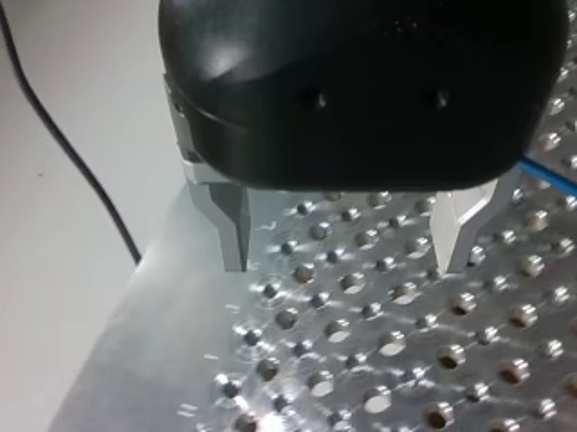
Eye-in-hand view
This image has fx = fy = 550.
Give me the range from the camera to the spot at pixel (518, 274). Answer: Approximately 19.5 cm
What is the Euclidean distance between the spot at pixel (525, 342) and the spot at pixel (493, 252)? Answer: Approximately 3.6 cm
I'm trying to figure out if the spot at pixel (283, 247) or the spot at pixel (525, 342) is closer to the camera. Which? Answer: The spot at pixel (525, 342)
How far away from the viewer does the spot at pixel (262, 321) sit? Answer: Approximately 20.8 cm
